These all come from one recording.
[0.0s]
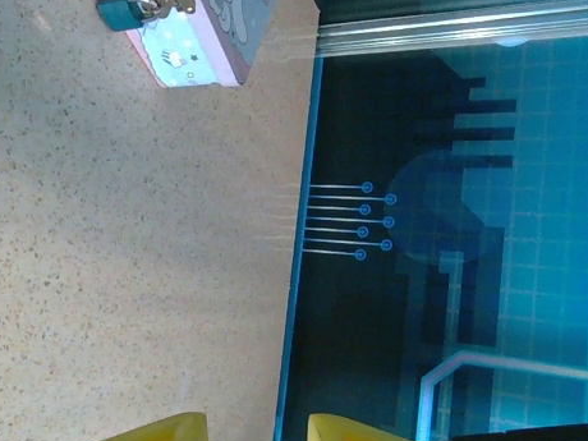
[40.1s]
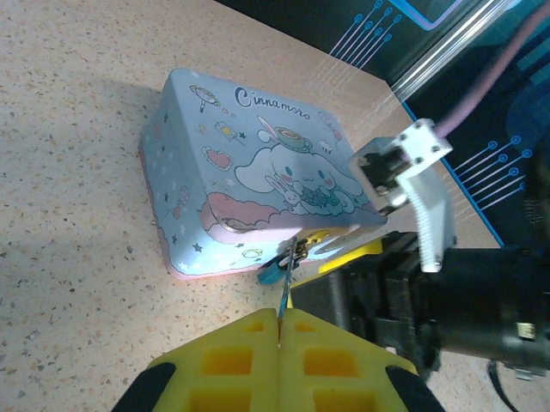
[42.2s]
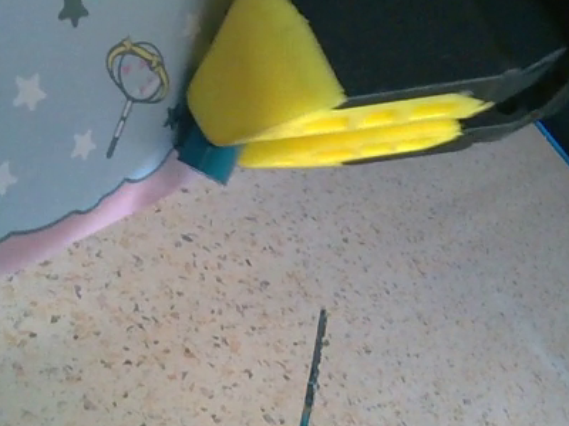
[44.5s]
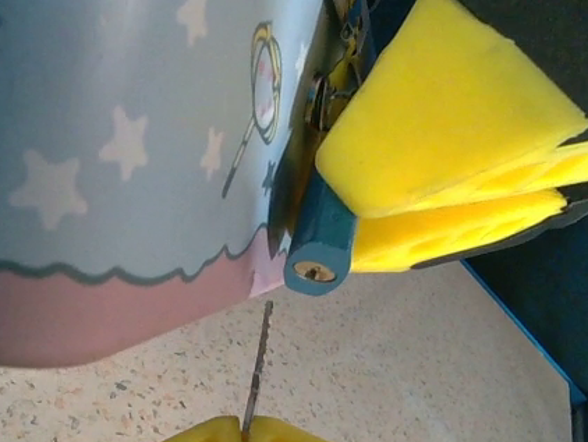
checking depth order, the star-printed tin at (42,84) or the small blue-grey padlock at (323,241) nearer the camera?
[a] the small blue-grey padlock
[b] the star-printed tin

b

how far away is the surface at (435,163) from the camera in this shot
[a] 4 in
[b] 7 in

a

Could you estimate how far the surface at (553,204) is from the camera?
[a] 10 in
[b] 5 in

b

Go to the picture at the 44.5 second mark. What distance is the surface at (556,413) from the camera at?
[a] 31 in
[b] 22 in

b

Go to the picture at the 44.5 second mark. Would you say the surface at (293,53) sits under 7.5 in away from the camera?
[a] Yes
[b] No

a

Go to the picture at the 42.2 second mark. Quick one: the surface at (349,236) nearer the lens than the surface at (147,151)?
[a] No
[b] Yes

a

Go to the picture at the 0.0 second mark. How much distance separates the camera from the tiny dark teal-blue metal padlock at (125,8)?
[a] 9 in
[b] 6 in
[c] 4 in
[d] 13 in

d

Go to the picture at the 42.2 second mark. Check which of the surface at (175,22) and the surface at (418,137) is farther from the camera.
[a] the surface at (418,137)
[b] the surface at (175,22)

a

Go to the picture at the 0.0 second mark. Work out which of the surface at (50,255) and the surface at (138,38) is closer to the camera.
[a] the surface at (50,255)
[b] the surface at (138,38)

a

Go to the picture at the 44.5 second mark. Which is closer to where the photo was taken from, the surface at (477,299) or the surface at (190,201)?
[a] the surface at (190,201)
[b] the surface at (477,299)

a

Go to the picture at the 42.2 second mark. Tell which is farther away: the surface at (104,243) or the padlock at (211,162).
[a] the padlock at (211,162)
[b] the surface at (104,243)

b

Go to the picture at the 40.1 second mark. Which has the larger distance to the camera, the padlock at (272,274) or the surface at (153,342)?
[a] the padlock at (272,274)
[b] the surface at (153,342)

a

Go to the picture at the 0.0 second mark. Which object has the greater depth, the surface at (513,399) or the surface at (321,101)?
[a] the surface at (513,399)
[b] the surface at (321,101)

b

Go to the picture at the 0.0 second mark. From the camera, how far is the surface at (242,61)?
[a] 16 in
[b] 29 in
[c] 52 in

a

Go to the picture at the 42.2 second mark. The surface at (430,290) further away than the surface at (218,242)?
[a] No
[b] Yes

b

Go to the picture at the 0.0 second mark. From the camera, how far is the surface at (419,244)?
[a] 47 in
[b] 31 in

b

